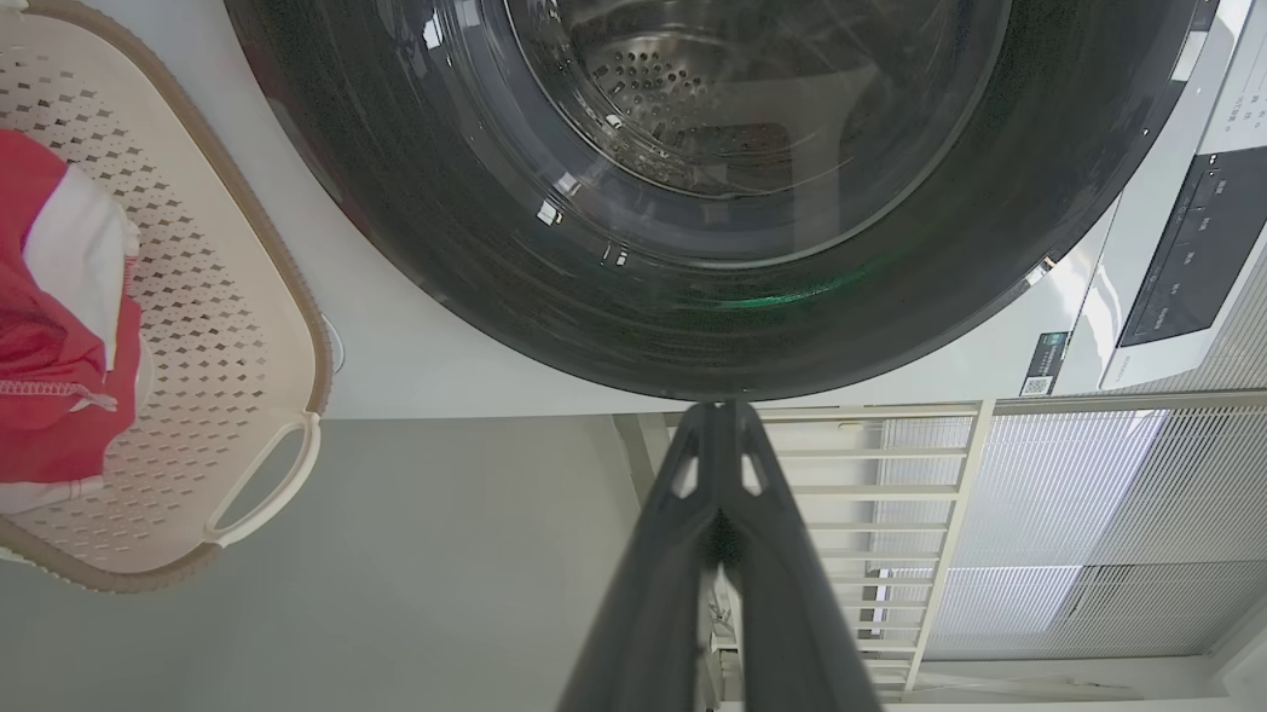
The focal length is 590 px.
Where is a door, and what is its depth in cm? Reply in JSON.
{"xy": [718, 203], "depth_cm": 42.5}
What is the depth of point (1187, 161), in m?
0.371
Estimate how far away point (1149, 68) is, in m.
0.295
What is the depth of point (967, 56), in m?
0.331
